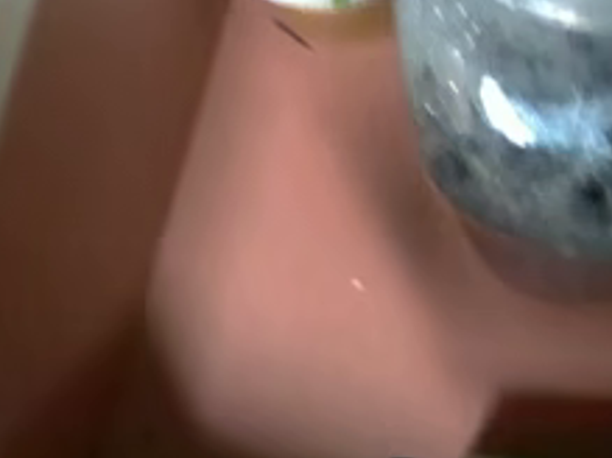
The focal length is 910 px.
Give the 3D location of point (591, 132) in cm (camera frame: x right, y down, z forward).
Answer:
(2.8, -1.0, 9.8)

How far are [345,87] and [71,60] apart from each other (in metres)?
0.07

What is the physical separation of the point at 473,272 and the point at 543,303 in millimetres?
15

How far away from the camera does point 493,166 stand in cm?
10.4

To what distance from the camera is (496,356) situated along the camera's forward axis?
19.6 cm

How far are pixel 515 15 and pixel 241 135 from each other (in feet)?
0.41

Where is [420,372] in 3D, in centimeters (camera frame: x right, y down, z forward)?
(2.3, 3.0, 19.9)

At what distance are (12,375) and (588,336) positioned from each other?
4.45 inches

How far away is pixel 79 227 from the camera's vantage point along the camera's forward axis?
17.3 cm

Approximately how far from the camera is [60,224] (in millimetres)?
165

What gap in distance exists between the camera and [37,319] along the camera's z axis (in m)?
0.17

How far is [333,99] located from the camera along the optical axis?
0.689 feet

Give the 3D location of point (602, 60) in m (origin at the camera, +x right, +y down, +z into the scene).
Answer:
(0.028, -0.016, 0.093)

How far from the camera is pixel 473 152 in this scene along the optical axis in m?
0.10

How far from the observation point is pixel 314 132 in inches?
8.27

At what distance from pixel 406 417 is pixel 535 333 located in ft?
0.10

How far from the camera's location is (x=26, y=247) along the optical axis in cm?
15.6
